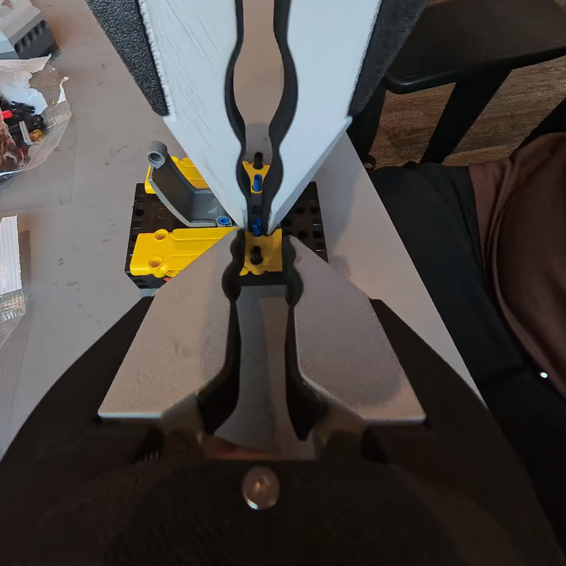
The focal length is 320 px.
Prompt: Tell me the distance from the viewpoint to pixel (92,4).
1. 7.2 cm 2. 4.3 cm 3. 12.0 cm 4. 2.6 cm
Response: 1. 7.2 cm

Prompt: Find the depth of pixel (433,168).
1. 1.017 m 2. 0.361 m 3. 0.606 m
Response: 2. 0.361 m

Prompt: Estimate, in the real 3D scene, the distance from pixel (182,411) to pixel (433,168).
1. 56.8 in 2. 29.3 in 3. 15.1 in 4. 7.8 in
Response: 3. 15.1 in

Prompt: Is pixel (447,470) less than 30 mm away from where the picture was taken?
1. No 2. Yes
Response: 1. No

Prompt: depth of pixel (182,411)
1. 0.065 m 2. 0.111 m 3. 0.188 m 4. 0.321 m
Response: 1. 0.065 m

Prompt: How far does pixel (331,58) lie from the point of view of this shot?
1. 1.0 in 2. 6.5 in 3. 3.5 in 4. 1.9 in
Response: 3. 3.5 in

